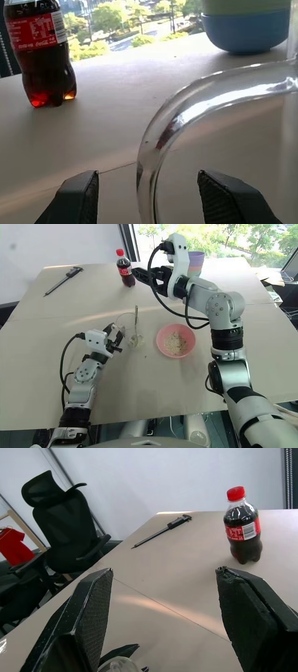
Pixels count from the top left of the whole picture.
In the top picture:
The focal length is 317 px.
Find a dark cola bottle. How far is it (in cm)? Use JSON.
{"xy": [39, 37], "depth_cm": 30.7}
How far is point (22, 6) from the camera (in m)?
0.298
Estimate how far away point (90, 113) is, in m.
0.310
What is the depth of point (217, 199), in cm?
8.6
